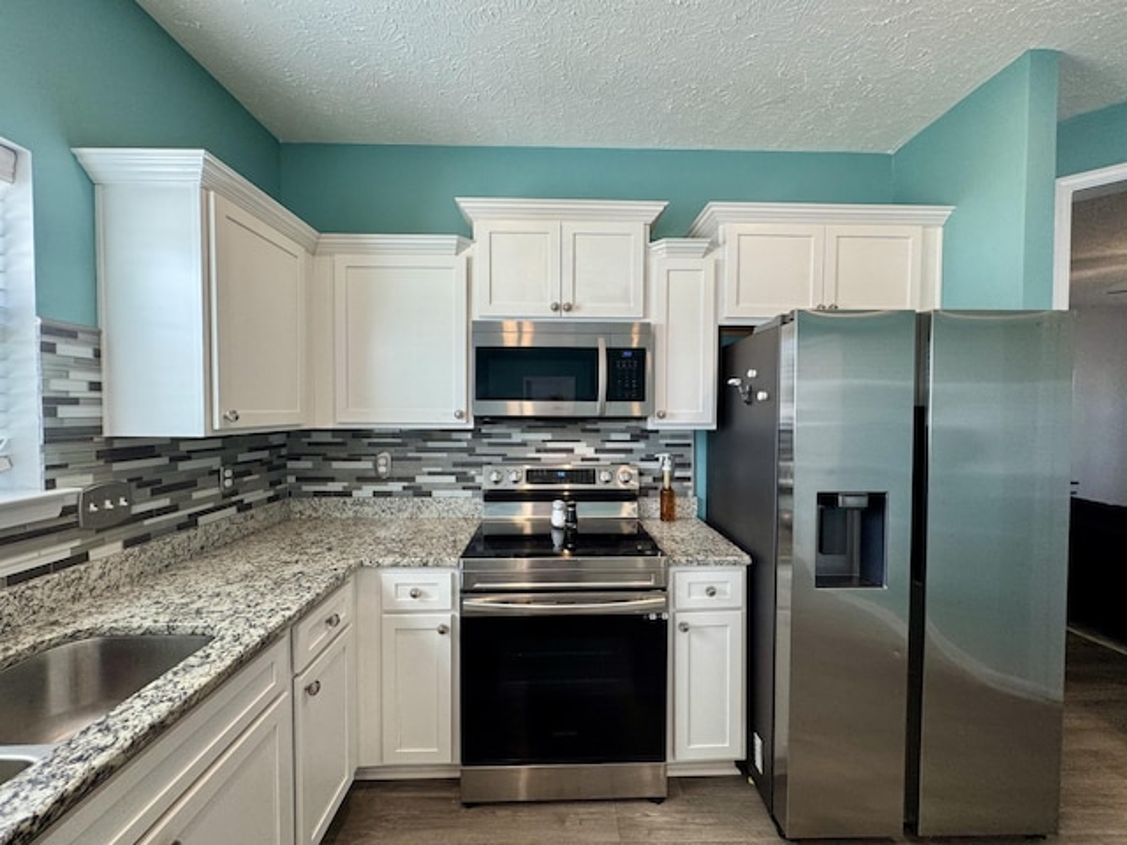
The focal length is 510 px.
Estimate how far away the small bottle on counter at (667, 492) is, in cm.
241.6
